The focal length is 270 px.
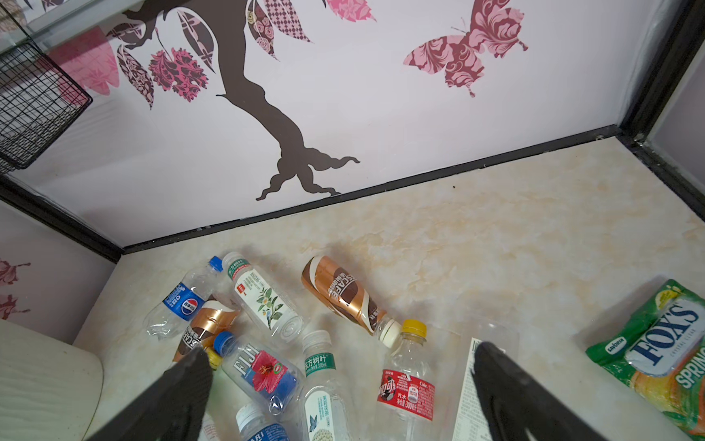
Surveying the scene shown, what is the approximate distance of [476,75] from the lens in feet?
1.481

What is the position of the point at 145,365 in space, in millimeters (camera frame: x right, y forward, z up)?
(-376, 493, -244)

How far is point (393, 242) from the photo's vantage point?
485mm

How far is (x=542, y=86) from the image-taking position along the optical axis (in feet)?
1.531

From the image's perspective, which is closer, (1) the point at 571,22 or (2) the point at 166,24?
(2) the point at 166,24

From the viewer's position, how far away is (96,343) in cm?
55.4

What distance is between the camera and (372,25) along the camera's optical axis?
1.267 feet

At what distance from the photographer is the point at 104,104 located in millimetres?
441

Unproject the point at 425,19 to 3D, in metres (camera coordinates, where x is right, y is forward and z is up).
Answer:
(0.105, 0.385, 0.276)

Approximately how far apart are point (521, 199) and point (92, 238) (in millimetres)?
974

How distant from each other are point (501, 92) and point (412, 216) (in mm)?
253

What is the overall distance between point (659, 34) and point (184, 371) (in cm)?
67.6

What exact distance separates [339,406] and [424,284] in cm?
19.5

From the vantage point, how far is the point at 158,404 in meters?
0.071

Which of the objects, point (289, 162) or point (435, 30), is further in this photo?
point (289, 162)

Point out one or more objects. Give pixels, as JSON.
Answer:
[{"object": "green snack packet", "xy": [678, 363]}]

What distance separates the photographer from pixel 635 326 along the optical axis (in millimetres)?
316

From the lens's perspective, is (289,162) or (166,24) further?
(289,162)
